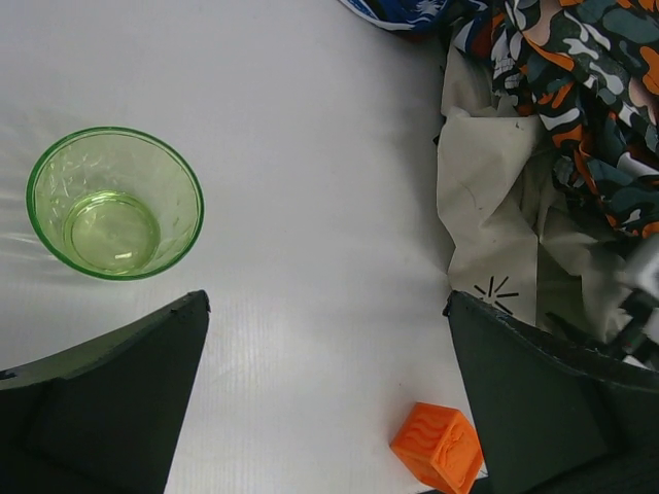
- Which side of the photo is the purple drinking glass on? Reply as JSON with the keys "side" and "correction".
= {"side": "left", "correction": "The glass is green, not purple."}
- Could you tell me how far apart point (31, 278) and the orange block at (438, 445) really are? Measure in inches. Roughly is fine. Digits only.
= 13
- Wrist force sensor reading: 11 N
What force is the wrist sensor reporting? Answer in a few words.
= 11 N
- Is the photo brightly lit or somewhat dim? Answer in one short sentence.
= The photo is somewhat dim, with soft shadows on the surface.
- Does the orange block at (438, 445) fall at a range of less than 26 inches from the camera? True or false?
= True
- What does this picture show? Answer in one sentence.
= Two dark gripper fingers reach over a pale surface with a clear green glass on the left, a small orange block near the bottom, and a pile of patterned and beige fabric on the right.
